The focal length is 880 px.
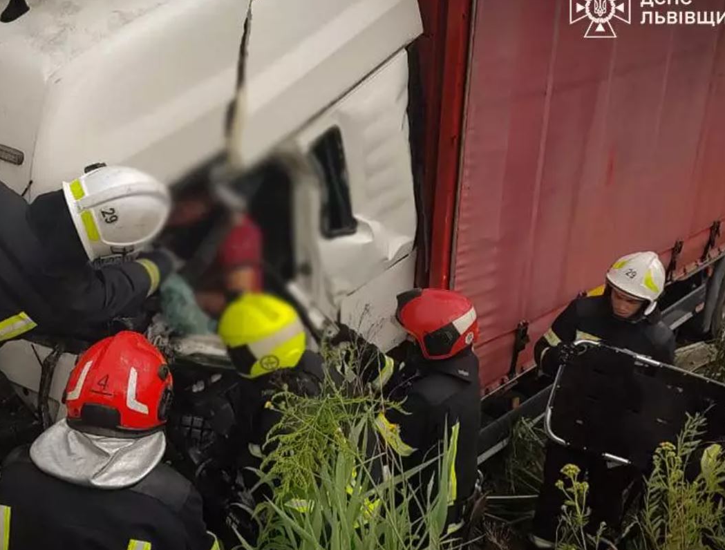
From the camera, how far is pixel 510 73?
3374 mm

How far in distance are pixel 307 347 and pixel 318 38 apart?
40.4 inches

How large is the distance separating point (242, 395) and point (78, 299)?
0.60m

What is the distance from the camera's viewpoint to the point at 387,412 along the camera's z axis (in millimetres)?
3101

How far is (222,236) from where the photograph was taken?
279cm

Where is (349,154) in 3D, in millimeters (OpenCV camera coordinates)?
(-46, -420, 3077)

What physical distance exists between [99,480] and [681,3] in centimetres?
371

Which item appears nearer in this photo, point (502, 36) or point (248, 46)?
point (248, 46)

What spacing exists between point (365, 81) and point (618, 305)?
1469 millimetres

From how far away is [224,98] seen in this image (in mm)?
2723

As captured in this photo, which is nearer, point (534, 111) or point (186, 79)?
point (186, 79)

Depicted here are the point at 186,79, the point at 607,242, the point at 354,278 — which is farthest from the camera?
the point at 607,242

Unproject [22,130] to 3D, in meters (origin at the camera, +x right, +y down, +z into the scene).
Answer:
(-0.97, -0.41, 2.49)

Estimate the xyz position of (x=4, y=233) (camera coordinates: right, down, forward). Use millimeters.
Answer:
(-1052, -123, 2570)

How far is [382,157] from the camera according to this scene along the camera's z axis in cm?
318

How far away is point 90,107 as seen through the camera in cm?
248

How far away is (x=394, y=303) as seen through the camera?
3.42 m

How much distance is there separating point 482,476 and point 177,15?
239 cm

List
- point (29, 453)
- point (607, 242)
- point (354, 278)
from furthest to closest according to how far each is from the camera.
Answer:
point (607, 242) > point (354, 278) > point (29, 453)

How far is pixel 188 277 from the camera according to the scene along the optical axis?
2.81m

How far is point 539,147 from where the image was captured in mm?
3662

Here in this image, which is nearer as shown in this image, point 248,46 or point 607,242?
point 248,46

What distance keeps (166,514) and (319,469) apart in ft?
1.45
